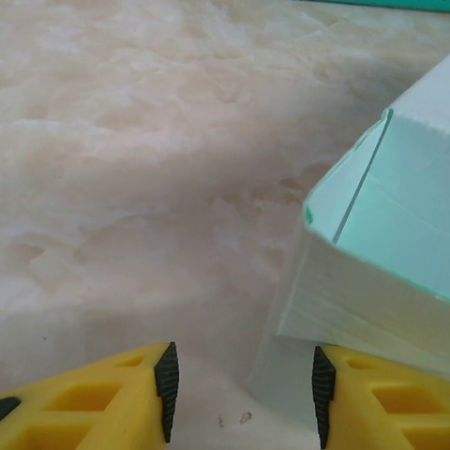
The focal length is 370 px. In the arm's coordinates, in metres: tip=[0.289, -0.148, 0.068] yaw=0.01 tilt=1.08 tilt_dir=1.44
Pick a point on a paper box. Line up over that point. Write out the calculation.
Paper box: at (418, 197)
Where the gripper would land: (206, 400)
Offset right in the image ≈ 0.037 m
Offset up in the image ≈ 0.037 m
Image right, in the arm's axes = (cos(yaw), sin(yaw)) = (cos(0.01), sin(0.01)) = (1.000, 0.010)
Image up, in the arm's axes = (-sin(yaw), cos(yaw)) = (-0.010, 1.000)
Move = offset right · image right + offset up · image up = 0.037 · (1.000, 0.010) + 0.037 · (-0.010, 1.000) = (0.037, 0.037) m
Goal = tip + move = (0.289, -0.148) + (0.037, 0.037) = (0.326, -0.111) m
Length of the move = √(0.037² + 0.037²) = 0.052 m
Lined up to begin with (within 0.02 m)? 0.052 ≥ 0.02, so no
